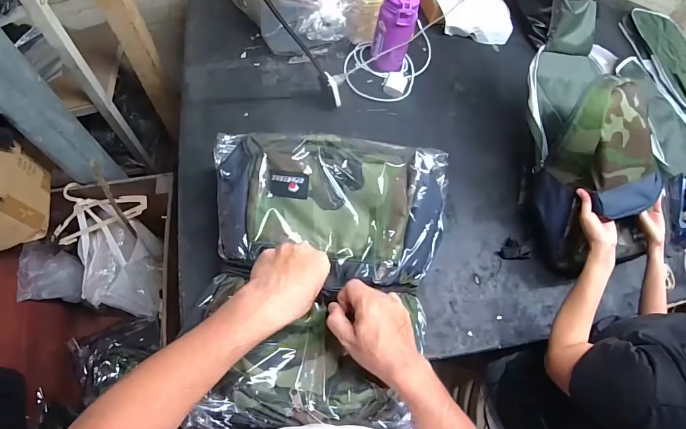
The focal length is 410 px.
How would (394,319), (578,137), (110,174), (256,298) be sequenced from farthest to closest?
(110,174) → (578,137) → (394,319) → (256,298)

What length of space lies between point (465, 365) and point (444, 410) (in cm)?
67.8

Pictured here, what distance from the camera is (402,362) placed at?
0.452m

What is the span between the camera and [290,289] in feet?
1.391

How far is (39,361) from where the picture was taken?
0.975 metres

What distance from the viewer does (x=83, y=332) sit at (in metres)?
1.209

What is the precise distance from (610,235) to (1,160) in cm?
117.3

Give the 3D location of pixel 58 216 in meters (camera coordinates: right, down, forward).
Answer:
(-0.777, -0.019, 0.920)

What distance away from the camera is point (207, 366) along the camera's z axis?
35.6cm

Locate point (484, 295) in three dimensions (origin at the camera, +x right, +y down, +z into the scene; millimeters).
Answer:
(279, 148, 743)

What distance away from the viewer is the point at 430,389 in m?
0.441

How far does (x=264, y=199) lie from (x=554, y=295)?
61.0 centimetres

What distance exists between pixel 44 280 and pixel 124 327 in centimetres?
33.9

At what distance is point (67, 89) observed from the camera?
111.6 centimetres

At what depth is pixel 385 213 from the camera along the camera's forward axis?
0.584 m

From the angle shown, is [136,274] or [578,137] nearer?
[578,137]

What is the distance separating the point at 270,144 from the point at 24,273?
3.193ft

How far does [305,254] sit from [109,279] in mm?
823

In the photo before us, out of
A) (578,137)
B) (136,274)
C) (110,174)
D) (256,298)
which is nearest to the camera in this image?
(256,298)

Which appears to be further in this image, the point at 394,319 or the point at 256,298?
the point at 394,319

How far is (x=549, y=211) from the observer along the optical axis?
2.244 ft

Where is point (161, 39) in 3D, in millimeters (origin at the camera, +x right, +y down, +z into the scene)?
(-654, -690, 1329)
